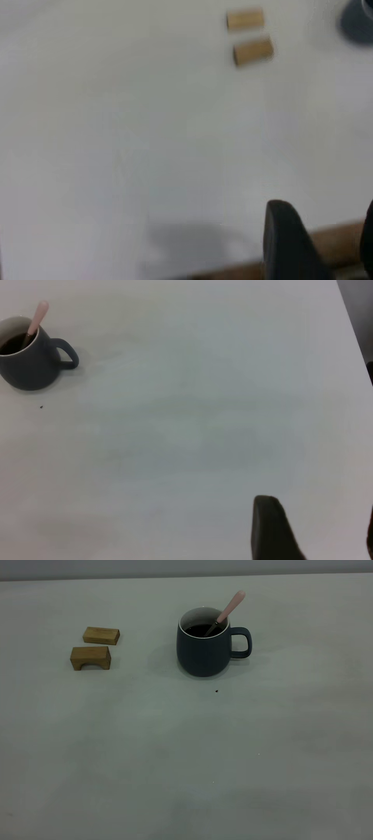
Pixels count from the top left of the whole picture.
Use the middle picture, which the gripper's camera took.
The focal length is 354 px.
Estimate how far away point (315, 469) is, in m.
0.495
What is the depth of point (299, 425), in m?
0.530
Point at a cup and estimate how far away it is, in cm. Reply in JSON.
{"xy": [30, 364], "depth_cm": 53.4}
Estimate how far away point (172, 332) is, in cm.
63.3
